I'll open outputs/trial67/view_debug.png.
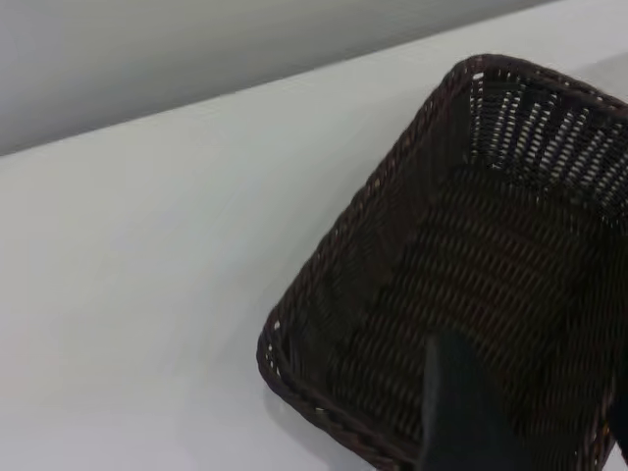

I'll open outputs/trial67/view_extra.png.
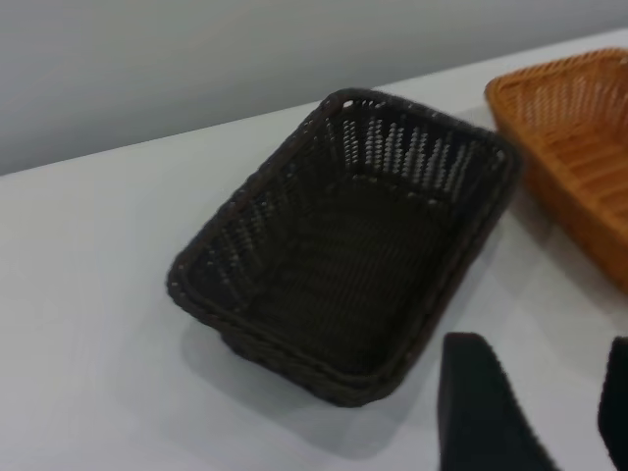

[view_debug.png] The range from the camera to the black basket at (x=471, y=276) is 49.8 cm.
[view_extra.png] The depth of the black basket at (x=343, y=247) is 59.6 cm.
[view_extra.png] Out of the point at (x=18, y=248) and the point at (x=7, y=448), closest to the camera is the point at (x=7, y=448).
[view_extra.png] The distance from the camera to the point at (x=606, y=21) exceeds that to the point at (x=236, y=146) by 22.0 cm.
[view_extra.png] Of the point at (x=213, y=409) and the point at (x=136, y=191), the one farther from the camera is the point at (x=136, y=191).
